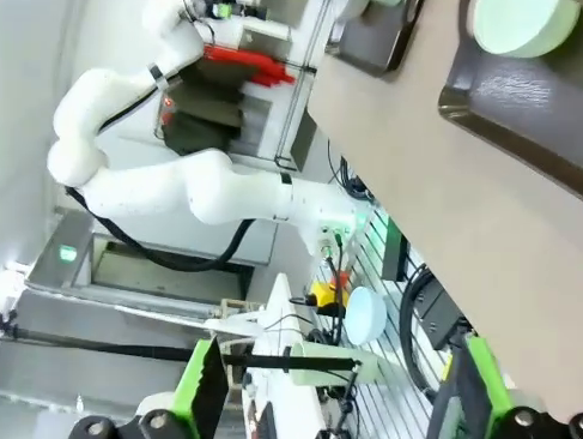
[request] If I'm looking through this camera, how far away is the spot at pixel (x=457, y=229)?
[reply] roughly 426 mm
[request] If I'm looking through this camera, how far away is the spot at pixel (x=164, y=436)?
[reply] roughly 86 mm
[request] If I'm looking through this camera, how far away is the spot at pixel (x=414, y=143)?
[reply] roughly 541 mm
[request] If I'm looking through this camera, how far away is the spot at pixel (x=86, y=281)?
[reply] roughly 4408 mm
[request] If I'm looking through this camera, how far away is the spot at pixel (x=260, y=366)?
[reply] roughly 688 mm
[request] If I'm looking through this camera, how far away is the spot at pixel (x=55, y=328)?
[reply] roughly 3390 mm
